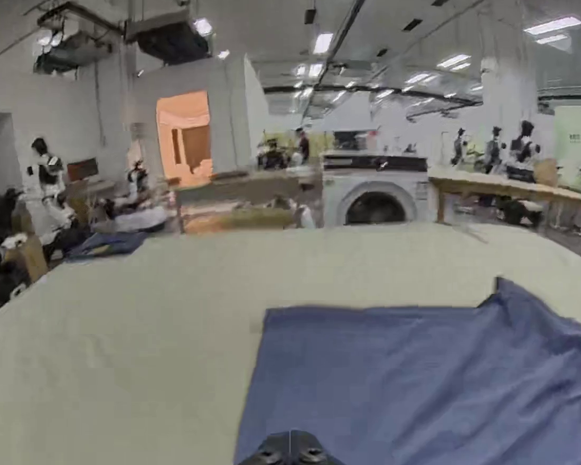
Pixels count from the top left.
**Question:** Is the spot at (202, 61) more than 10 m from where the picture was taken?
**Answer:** no

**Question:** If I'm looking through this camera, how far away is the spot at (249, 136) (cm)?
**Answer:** approx. 616.3 cm

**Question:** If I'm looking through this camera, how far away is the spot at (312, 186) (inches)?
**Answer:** approx. 65.5 in

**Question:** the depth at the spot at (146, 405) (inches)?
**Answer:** approx. 11.9 in

